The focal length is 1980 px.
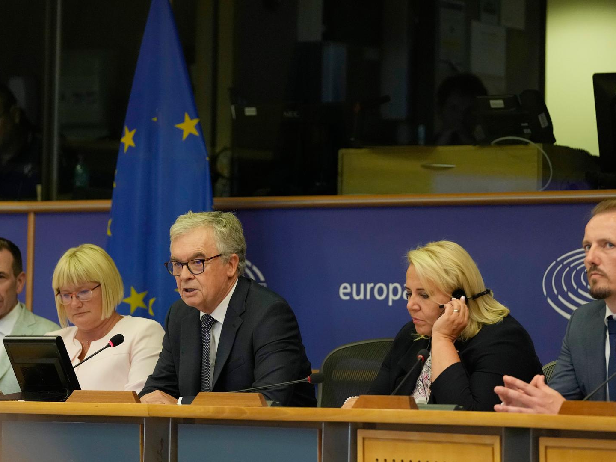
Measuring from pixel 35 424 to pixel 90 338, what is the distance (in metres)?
2.13

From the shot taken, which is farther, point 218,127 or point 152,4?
point 218,127

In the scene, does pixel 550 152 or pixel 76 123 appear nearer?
pixel 550 152

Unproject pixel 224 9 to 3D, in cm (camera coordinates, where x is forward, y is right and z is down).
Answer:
(1310, -55, -147)

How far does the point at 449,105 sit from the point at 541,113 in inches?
91.1

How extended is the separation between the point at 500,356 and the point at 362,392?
107 cm

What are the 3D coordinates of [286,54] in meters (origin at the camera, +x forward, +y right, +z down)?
(13.31, -0.14, -1.19)

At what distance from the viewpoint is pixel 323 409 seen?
4.64 metres

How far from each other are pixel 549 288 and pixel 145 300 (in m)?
1.78

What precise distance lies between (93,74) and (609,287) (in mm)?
8156

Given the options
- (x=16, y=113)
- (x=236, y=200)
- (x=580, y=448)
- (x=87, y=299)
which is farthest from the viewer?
(x=16, y=113)

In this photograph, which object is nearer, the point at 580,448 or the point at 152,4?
the point at 580,448

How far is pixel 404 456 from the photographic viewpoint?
4.51m

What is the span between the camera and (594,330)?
19.2 ft

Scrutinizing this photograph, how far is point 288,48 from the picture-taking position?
524 inches

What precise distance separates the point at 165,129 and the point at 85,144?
4.09 meters

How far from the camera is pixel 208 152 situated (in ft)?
39.5

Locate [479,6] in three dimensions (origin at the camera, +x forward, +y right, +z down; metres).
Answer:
(13.19, 1.15, -1.50)

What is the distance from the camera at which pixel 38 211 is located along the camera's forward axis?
9201 millimetres

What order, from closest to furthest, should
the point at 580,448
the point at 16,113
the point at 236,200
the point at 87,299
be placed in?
1. the point at 580,448
2. the point at 87,299
3. the point at 236,200
4. the point at 16,113

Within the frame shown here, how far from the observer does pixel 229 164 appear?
41.0 feet

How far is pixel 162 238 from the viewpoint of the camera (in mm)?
8612

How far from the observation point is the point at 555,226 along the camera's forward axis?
26.1 feet
